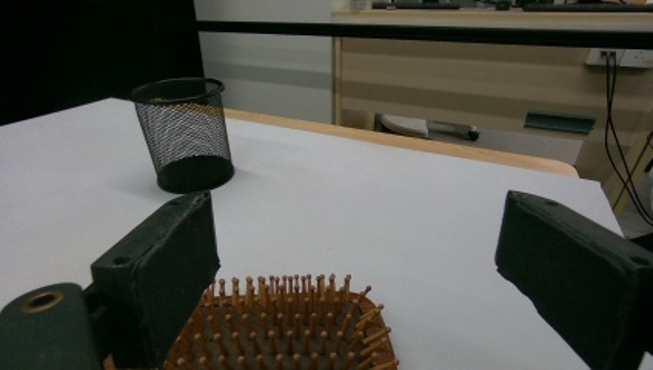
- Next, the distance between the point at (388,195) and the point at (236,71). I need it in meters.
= 1.58
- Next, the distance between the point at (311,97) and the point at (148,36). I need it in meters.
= 0.75
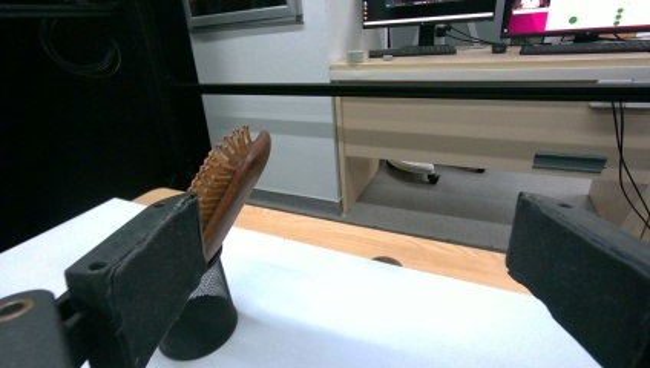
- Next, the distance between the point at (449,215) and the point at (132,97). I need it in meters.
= 1.57
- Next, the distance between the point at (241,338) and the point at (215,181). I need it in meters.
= 0.19
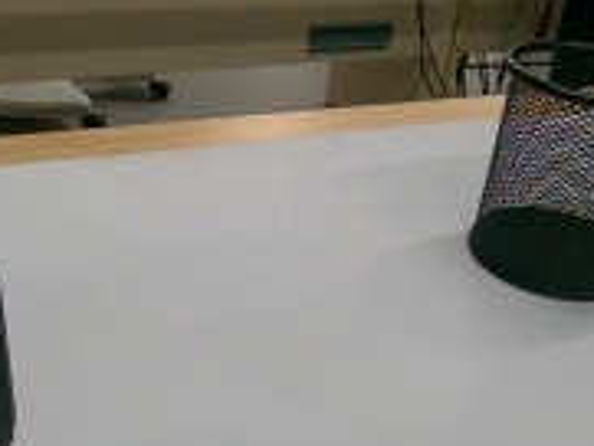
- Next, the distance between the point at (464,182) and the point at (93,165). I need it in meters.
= 0.23
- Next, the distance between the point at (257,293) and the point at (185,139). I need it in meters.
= 0.22
